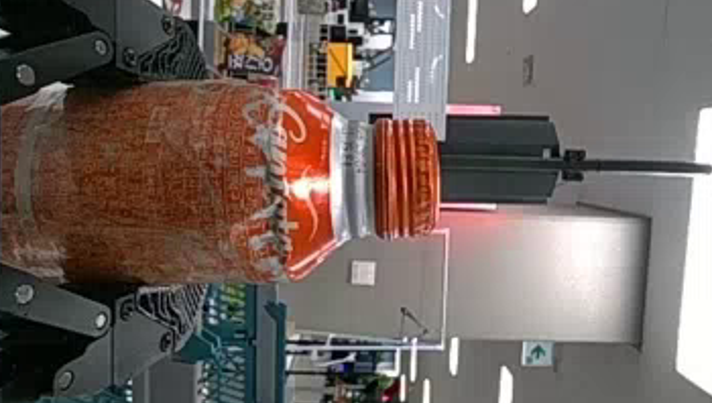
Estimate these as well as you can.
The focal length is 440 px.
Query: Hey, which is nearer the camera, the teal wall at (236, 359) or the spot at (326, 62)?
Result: The teal wall at (236, 359).
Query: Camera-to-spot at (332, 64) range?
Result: The spot at (332, 64) sits about 7.55 meters away.
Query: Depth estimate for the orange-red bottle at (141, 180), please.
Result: The depth is 0.13 meters.
